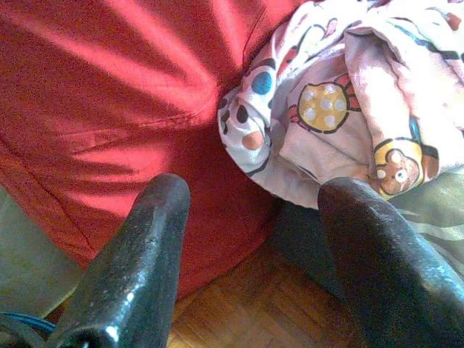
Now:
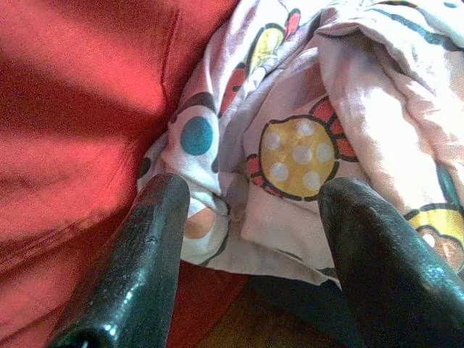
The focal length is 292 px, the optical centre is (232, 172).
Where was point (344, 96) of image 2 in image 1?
[358, 71]
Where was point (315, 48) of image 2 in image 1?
[344, 44]
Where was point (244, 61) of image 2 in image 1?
[296, 45]
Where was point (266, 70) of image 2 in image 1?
[309, 55]
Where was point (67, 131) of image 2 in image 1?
[203, 59]
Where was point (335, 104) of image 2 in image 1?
[351, 75]
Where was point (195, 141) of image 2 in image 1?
[261, 85]
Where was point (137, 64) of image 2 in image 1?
[239, 33]
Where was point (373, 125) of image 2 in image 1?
[373, 89]
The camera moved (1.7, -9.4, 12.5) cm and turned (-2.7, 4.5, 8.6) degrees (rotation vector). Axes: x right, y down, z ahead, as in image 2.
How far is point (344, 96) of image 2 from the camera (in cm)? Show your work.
Match in image 1: (358, 71)
Lens distortion: small
Without the rotation = (358, 71) rotated by (2.7, -4.5, -8.6) degrees = (317, 42)
Parallax in y = 42 - 96 = -54 px
Pixels from centre = 42 - 172 = -130 px
Depth = (focal length × move down - pixels from centre × move ahead) / parallax = (292 × (-9.4) - (-130) × 12.5) / (-54) = (-2744.8 - (-1625)) / (-54) = -1119.8 / (-54) = 20.7 cm
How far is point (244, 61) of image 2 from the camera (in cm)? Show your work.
Match in image 1: (296, 45)
Lens distortion: small
Without the rotation = (296, 45) rotated by (2.7, -4.5, -8.6) degrees = (253, 23)
Parallax in y = 23 - 61 = -38 px
Pixels from centre = 23 - 172 = -149 px
Depth = (focal length × move down - pixels from centre × move ahead) / parallax = (292 × (-9.4) - (-149) × 12.5) / (-38) = (-2744.8 - (-1862.5)) / (-38) = -882.3 / (-38) = 23.2 cm
